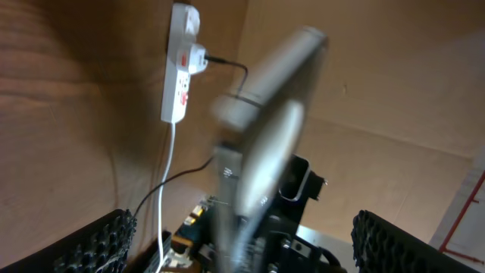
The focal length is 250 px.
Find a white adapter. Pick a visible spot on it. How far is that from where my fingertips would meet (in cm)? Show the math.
Where the fingertips would meet: pixel (241, 224), depth: about 9.5 cm
White adapter: pixel (186, 52), depth: about 40.1 cm
Forward = object depth - fingertip depth = 40.1 - 9.5 = 30.6 cm
Right of the fingertips: about -9.4 cm
Down from the fingertips: about -17.1 cm
Straight-line distance = sqrt(forward^2 + right^2 + down^2) = sqrt(30.6^2 + (-9.4)^2 + (-17.1)^2) = 36.3 cm
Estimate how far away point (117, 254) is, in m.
0.09
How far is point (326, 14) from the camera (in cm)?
72.2
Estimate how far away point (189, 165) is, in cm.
67.1
